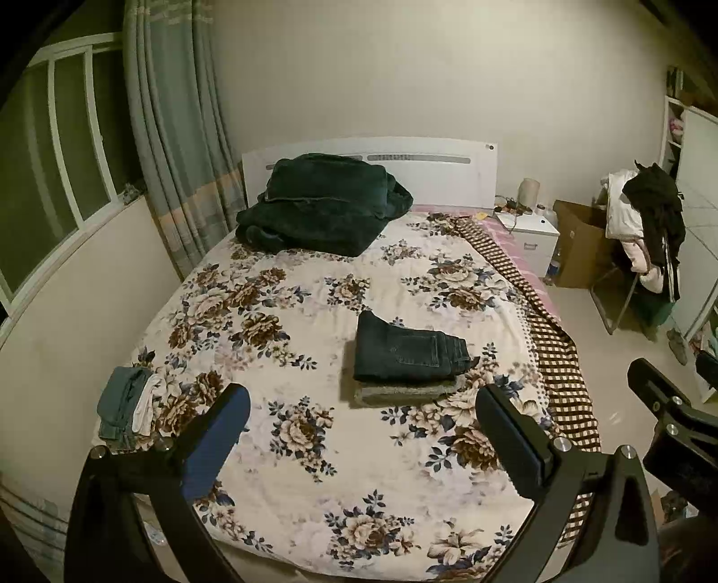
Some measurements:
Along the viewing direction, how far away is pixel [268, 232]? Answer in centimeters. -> 110.4 cm
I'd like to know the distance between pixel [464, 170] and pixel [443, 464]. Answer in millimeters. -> 1409 mm
